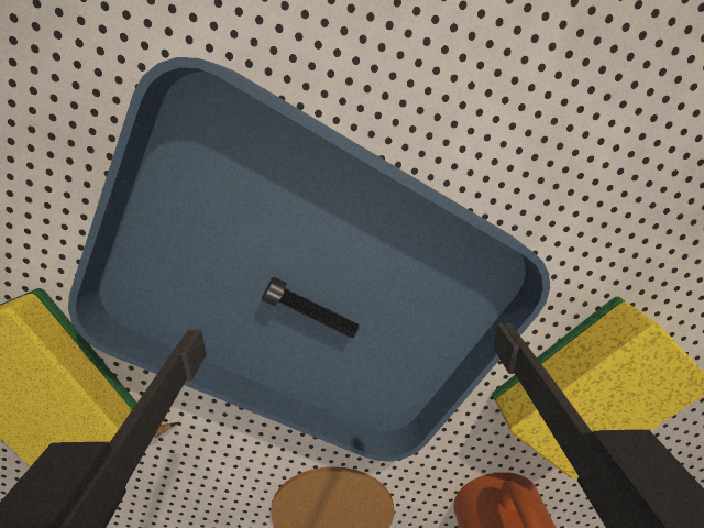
**i need the depth for the coaster located at <332, 501>
A. 0.10 m
B. 0.17 m
C. 0.06 m
D. 0.30 m**
D. 0.30 m

**From the camera, how far is the surface at <597, 380>?
A. 0.45 m
B. 0.05 m
C. 0.22 m
D. 0.11 m**
C. 0.22 m

**I need to know: is the bolt located at <307, 307> over 0.4 m from the camera?
A. Yes
B. No**
B. No

**Kindly provide the distance between the surface at <597, 380> and the bolt located at <307, 307>.
A. 0.17 m
B. 0.09 m**
A. 0.17 m

**Camera-to-tray located at <310, 227> range?
A. 0.22 m
B. 0.14 m**
A. 0.22 m

**How far is the surface at <80, 367> from where the picture was taken?
A. 0.15 m
B. 0.10 m
C. 0.23 m
D. 0.37 m**
C. 0.23 m

